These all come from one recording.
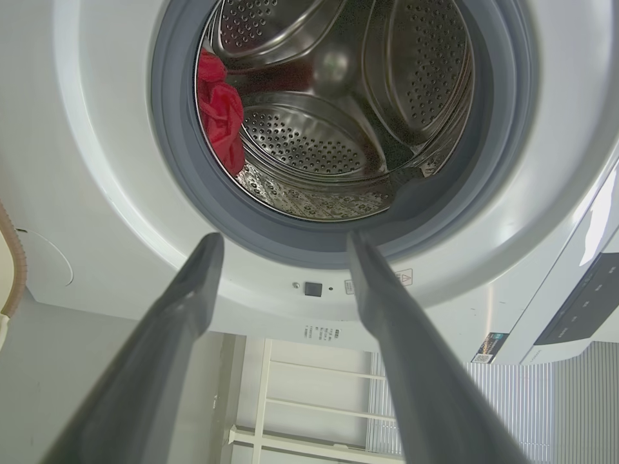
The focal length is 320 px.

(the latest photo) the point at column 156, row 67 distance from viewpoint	0.28 metres
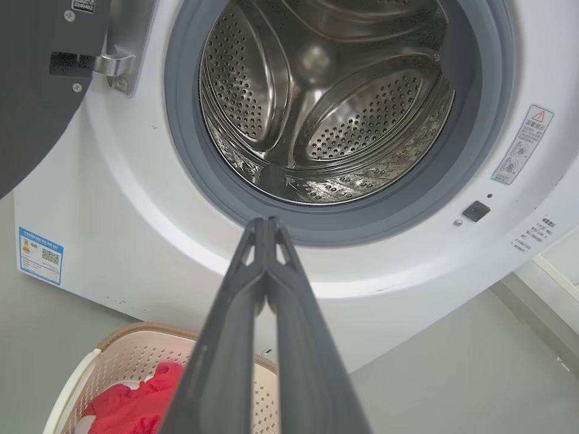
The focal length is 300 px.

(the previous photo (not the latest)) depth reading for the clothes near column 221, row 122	0.46 metres
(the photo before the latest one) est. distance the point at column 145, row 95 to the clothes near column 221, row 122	0.16 metres
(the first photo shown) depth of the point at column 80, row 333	0.63 metres
